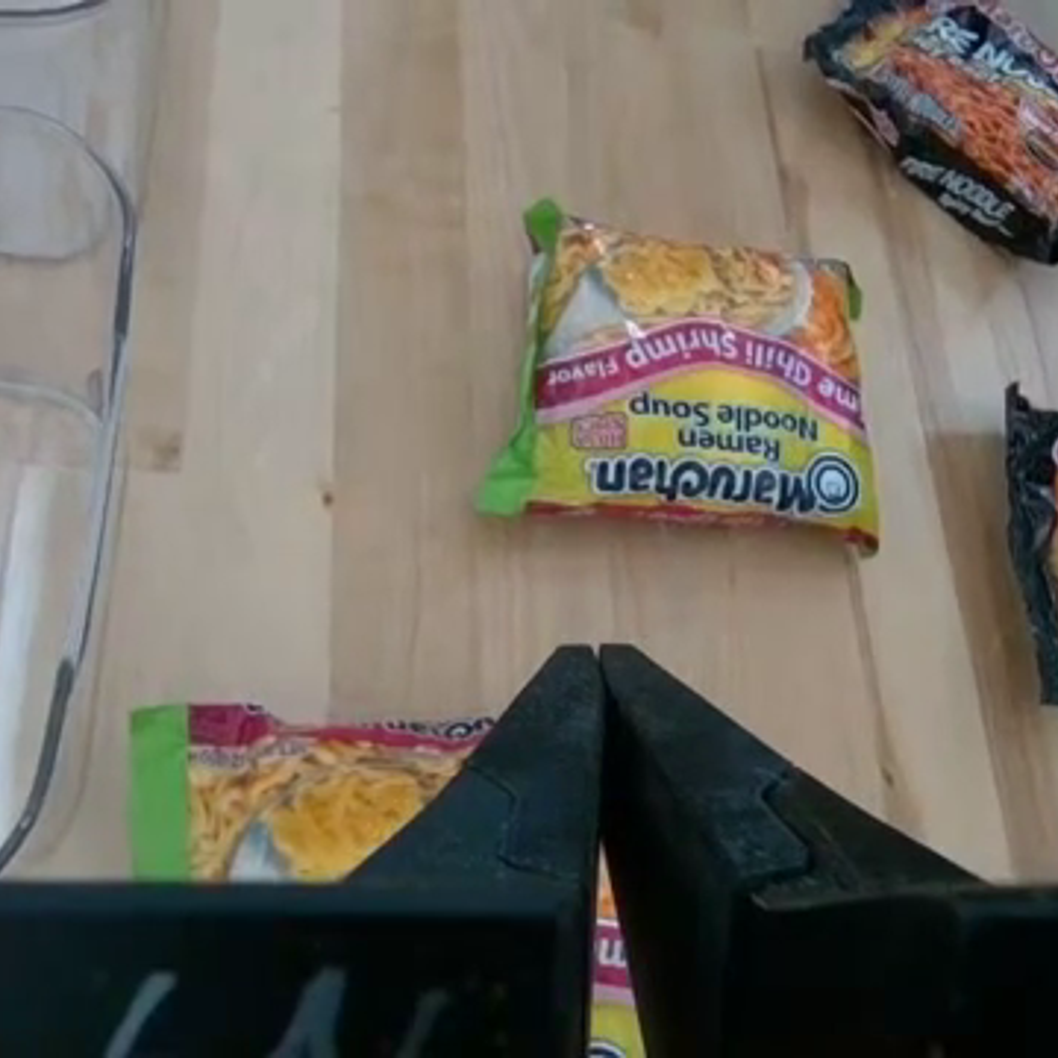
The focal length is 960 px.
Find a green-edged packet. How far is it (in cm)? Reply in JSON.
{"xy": [700, 412], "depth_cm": 31.1}
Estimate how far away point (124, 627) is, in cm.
27.4
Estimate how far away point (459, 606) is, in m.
0.305
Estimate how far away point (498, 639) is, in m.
0.305
